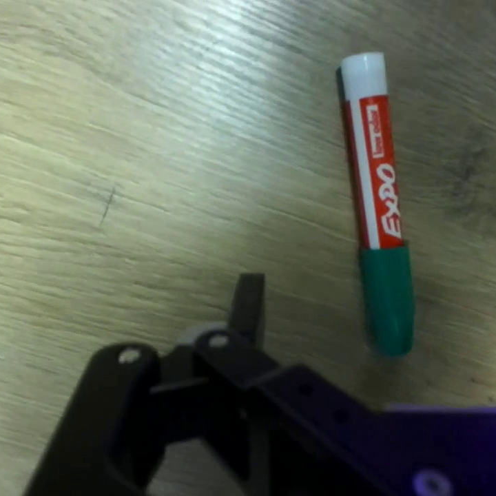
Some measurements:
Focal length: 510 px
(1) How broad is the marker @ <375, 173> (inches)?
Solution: I'd say 0.7 in.
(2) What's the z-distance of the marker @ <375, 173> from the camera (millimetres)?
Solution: I'd estimate 212 mm.
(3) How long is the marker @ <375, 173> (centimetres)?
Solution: 13.3 cm.
